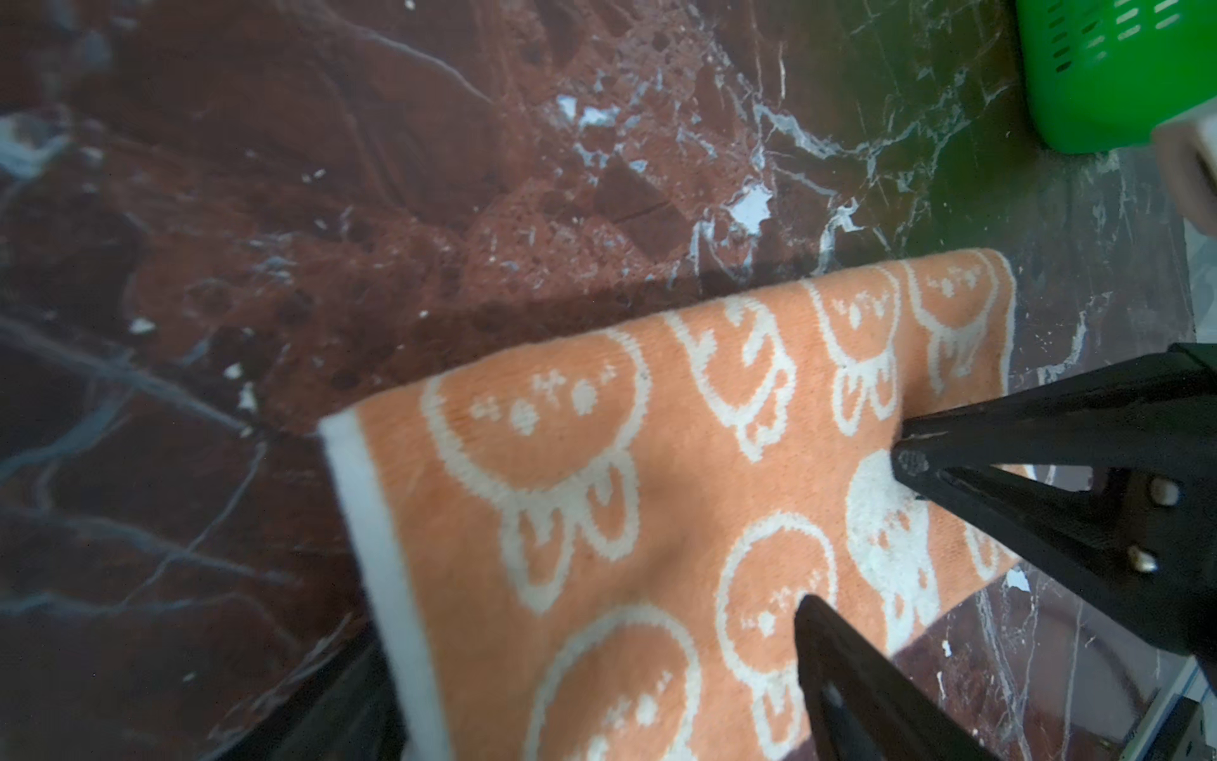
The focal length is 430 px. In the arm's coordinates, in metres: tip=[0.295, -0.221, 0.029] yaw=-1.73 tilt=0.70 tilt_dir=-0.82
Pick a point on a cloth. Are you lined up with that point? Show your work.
Cloth: at (606, 498)
Going straight down, the gripper lands at: (591, 614)
Gap right in the picture ≈ 0.003 m
Gap up in the picture ≈ 0.026 m
Picture right, in the arm's axes = (cos(yaw), sin(yaw)) = (cos(-1.73), sin(-1.73)) = (-0.159, -0.987)
Picture up, in the arm's axes = (-sin(yaw), cos(yaw)) = (0.987, -0.159)
Move = gap right × picture right + gap up × picture up = 0.003 × (-0.159, -0.987) + 0.026 × (0.987, -0.159) = (0.025, -0.007) m
Target = tip + move = (0.295, -0.221) + (0.025, -0.007) = (0.320, -0.228) m
Length of the move = √(0.025² + (-0.007)²) = 0.026 m
Lined up (within 0.02 m)? 0.026 ≥ 0.02, so no
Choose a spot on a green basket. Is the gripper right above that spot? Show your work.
Green basket: at (1100, 101)
Going straight down, the gripper lands at: (591, 614)
Gap right in the picture ≈ 0.288 m
Gap up in the picture ≈ 0.195 m
Picture right, in the arm's axes = (cos(yaw), sin(yaw)) = (cos(-1.73), sin(-1.73)) = (-0.159, -0.987)
Picture up, in the arm's axes = (-sin(yaw), cos(yaw)) = (0.987, -0.159)
Move = gap right × picture right + gap up × picture up = 0.288 × (-0.159, -0.987) + 0.195 × (0.987, -0.159) = (0.147, -0.315) m
Target = tip + move = (0.295, -0.221) + (0.147, -0.315) = (0.442, -0.536) m
Length of the move = √(0.147² + (-0.315)²) = 0.348 m
Lined up (within 0.02 m)? 0.348 ≥ 0.02, so no
